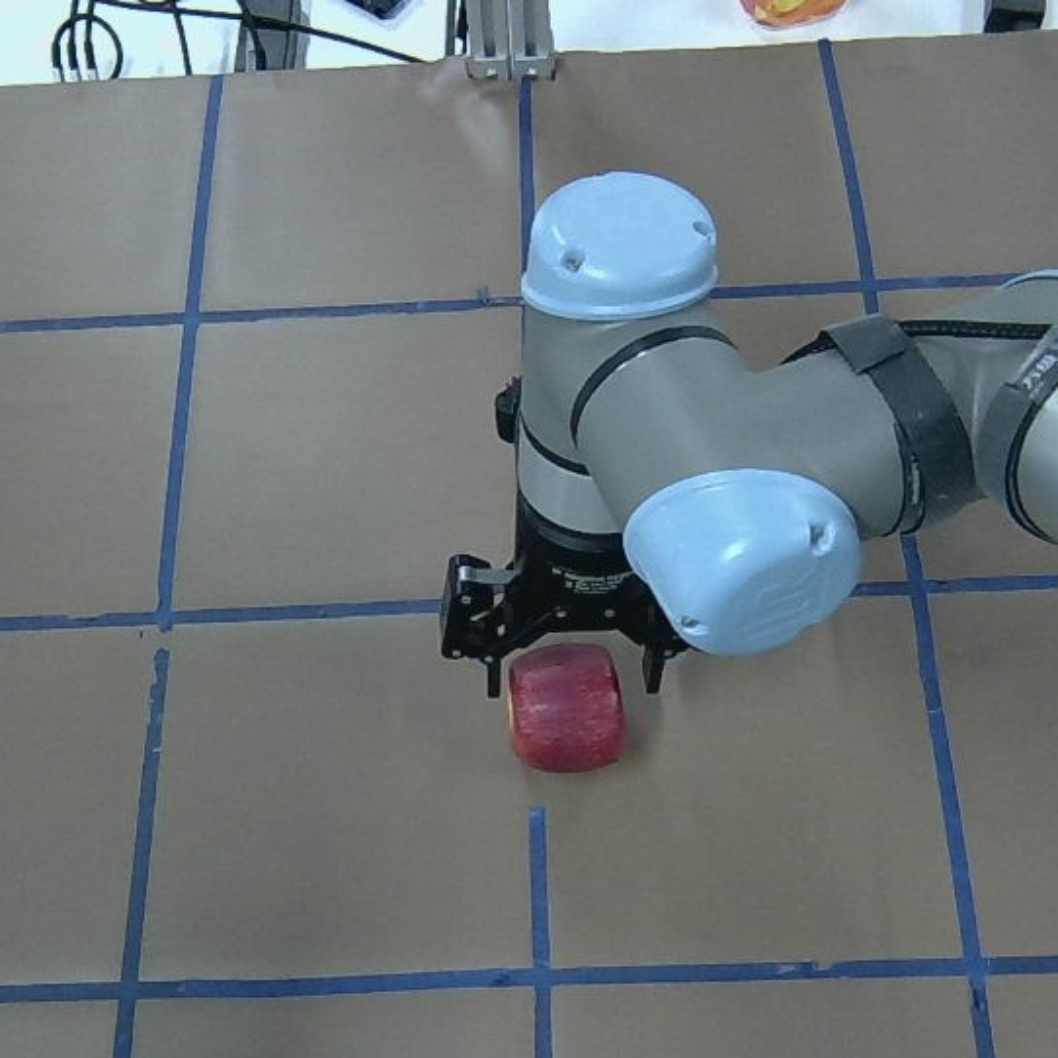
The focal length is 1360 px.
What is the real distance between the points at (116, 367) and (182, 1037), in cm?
47.4
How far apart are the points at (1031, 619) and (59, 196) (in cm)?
77.0
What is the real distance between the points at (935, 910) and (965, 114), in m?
0.61
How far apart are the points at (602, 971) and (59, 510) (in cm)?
48.1
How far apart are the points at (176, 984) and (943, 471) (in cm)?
53.2
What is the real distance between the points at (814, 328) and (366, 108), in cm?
39.7
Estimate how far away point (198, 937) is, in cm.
80.4
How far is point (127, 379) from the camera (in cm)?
97.8
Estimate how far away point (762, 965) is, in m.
0.78
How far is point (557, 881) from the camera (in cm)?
80.6
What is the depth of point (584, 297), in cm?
52.6
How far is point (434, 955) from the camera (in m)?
0.80
